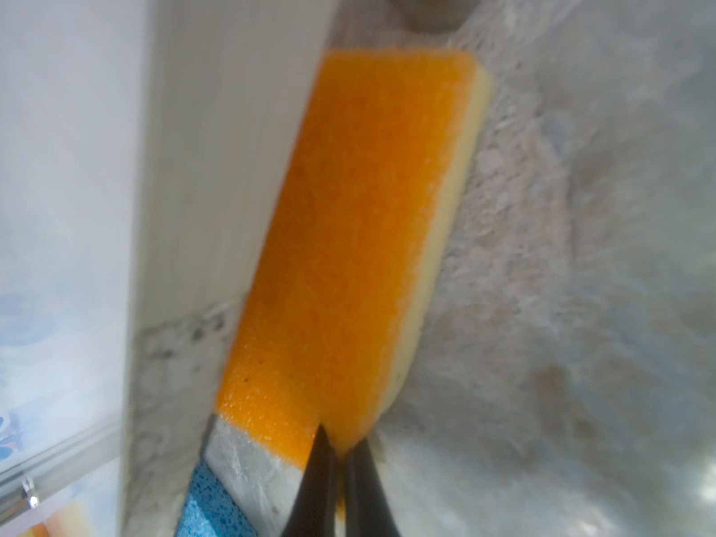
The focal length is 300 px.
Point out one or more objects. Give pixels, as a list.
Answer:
- orange sponge (352, 233)
- shelf (212, 162)

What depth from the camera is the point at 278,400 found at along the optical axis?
9.5cm

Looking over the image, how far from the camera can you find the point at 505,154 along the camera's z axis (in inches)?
2.62

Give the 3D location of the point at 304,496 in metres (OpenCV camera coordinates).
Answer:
(-0.012, 0.046, 0.064)

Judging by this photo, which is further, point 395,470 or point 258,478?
point 258,478

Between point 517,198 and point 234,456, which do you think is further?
point 234,456

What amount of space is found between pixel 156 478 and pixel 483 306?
0.077m

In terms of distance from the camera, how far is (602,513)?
70 millimetres

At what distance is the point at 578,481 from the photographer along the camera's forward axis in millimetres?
71

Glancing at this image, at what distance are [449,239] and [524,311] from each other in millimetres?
22

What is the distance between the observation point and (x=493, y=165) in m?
0.068

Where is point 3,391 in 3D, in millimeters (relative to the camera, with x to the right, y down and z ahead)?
(-506, 164, 396)

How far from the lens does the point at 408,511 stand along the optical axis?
101 mm

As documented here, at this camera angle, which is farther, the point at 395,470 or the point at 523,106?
the point at 395,470

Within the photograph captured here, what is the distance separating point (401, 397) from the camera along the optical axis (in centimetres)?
9.4

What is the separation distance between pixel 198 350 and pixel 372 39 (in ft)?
0.259

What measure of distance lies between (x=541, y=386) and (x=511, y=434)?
1.5 cm

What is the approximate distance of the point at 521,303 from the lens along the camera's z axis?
2.77 inches
